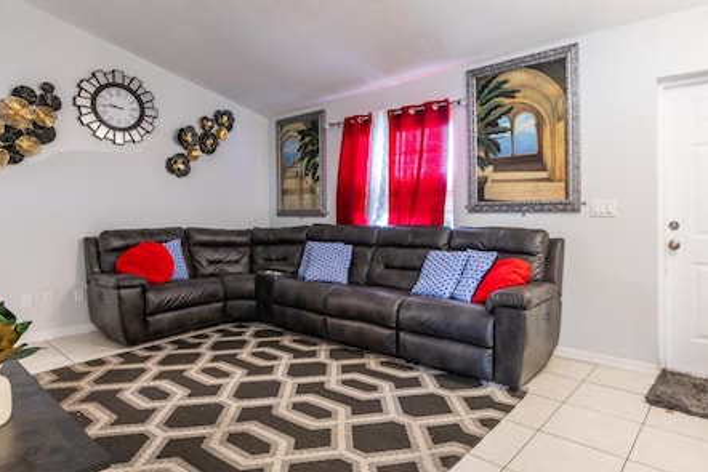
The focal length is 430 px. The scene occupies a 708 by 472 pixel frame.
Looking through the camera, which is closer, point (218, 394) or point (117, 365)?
point (218, 394)

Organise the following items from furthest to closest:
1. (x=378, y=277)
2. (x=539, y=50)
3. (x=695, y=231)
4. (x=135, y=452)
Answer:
(x=378, y=277) > (x=539, y=50) > (x=695, y=231) > (x=135, y=452)

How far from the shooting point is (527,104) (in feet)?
10.2

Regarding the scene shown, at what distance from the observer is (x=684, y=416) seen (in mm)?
2095

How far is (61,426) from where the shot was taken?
1263 millimetres

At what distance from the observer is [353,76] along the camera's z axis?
3.95 metres

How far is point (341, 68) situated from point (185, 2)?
1.32m

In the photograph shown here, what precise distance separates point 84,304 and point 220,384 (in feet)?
7.15

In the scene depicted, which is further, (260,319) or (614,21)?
(260,319)

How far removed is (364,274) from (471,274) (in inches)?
45.5

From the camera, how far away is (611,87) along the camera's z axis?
271cm

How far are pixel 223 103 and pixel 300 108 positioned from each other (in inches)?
34.6

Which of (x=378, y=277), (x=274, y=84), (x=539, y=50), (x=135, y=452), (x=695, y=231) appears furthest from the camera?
(x=274, y=84)

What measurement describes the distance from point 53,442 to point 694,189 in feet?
11.0

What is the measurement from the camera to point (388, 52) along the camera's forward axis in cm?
342

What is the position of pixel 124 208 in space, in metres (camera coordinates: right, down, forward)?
(-2.20, -0.28, 4.37)

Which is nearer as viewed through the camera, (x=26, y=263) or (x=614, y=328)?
(x=614, y=328)

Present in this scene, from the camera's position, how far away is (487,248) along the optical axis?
3156 mm

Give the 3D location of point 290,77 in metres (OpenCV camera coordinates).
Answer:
(-0.60, -1.58, 4.20)

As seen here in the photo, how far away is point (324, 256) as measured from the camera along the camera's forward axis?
4029mm

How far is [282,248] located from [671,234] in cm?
355

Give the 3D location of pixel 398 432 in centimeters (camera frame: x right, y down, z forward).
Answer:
(23, 94, 209)

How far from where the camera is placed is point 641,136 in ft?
8.53
